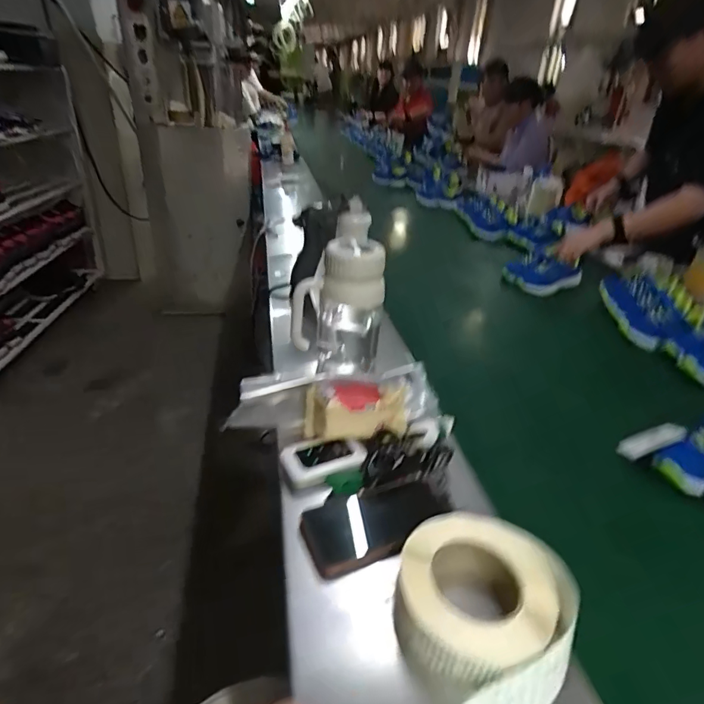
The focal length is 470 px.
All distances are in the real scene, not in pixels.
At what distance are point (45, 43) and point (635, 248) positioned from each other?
7.076 feet

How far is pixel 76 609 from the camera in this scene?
1.139 metres

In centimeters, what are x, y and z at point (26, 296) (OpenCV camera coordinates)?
(-136.1, -23.0, 196.3)

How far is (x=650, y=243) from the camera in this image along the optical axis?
153.0cm

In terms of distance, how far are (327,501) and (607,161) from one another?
90.71 inches

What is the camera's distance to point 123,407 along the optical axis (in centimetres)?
177.2

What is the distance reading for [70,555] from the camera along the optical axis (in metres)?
1.268

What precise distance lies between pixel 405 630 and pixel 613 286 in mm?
1109

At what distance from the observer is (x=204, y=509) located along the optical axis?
148.2 centimetres

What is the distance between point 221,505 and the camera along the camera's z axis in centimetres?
149.3

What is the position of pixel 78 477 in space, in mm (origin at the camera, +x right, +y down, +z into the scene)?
(-925, 426, 1586)

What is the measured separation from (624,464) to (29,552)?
149.7cm

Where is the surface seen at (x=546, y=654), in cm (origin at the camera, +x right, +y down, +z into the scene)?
(15.3, 23.8, 36.9)

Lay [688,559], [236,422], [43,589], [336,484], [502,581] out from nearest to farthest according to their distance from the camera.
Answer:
[502,581] → [336,484] → [236,422] → [688,559] → [43,589]

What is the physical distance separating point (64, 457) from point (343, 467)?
4.862ft

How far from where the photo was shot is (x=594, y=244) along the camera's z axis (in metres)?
1.263

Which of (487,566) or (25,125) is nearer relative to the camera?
(487,566)

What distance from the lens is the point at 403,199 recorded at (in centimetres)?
218.4

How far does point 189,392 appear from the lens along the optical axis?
5.959 feet

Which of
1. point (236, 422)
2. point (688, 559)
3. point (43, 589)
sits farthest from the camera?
point (43, 589)

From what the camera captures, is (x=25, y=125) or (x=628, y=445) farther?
(x=25, y=125)

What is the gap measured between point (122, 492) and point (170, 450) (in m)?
0.211

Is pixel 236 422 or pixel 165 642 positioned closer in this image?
pixel 236 422
